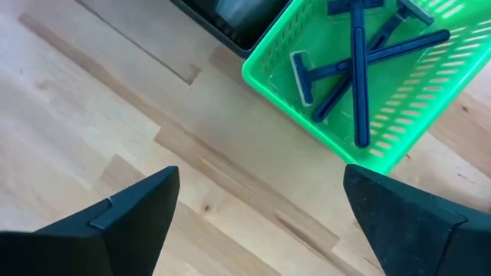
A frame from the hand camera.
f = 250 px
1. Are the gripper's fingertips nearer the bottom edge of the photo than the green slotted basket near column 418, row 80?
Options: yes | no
yes
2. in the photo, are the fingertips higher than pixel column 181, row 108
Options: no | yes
no
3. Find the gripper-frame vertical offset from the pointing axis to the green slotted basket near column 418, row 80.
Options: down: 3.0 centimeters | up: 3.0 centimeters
up: 3.0 centimeters
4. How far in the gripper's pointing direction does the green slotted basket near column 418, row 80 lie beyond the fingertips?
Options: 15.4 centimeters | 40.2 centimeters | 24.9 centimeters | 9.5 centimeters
9.5 centimeters
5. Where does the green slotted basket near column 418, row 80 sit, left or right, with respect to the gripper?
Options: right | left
right
